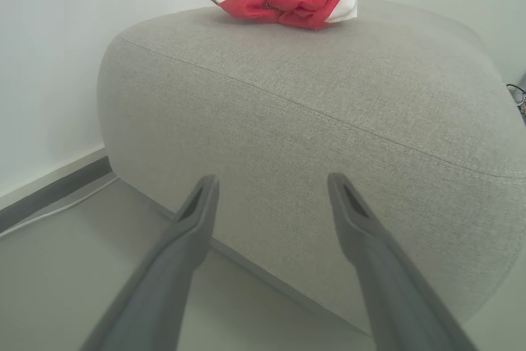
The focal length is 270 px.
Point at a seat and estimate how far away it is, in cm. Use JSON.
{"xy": [323, 117], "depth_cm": 25.2}
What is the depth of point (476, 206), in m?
0.216
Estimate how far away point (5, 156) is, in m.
0.440
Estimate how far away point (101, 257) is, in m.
0.454
